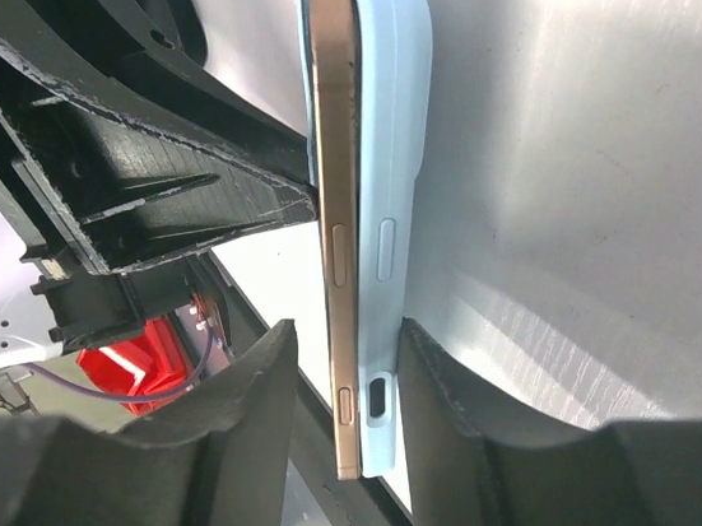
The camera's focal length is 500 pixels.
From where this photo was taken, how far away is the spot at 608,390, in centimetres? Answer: around 11.8 centimetres
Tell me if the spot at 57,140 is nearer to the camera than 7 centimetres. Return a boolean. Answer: false
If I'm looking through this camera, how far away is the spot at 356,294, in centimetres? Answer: around 13.2 centimetres
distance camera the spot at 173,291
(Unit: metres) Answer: around 0.527 metres
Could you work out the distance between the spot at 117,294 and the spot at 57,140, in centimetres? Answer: around 36.2 centimetres
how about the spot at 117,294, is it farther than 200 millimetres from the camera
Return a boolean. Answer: true
